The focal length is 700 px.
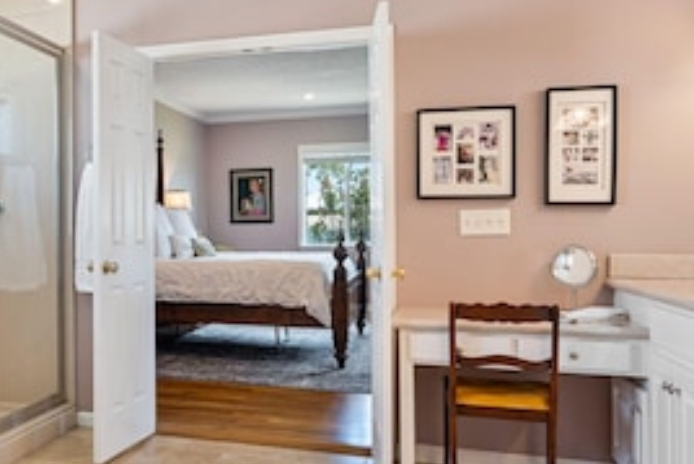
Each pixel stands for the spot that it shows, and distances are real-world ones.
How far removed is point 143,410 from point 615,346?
2195mm

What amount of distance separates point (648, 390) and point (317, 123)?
7.13 m

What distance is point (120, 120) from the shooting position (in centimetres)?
340

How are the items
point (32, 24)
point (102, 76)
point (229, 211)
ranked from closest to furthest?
1. point (102, 76)
2. point (32, 24)
3. point (229, 211)

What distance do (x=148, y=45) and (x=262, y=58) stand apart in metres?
2.83

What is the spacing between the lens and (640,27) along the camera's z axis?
3.56 meters

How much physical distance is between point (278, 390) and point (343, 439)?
1071 mm

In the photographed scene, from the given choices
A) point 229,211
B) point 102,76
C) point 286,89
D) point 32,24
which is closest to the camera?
point 102,76

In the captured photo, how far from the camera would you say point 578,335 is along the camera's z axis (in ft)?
10.4

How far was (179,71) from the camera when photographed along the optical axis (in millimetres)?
6924

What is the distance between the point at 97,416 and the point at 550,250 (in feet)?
7.36

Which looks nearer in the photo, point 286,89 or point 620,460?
point 620,460

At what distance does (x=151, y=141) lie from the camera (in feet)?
12.6

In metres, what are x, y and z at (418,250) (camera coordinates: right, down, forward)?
(0.30, 0.09, 3.65)

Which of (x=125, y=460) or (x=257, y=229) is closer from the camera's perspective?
(x=125, y=460)

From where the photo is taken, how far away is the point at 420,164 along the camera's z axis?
143 inches

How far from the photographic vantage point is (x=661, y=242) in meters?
3.57

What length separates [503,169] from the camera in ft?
11.8

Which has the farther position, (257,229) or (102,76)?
(257,229)

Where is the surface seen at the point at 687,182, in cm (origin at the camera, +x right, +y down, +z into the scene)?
(138, -21, 356)

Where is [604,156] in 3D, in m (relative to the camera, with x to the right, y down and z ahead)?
(1.07, -0.34, 3.56)

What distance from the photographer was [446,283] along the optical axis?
12.0 feet

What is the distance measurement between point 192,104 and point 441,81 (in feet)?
18.8
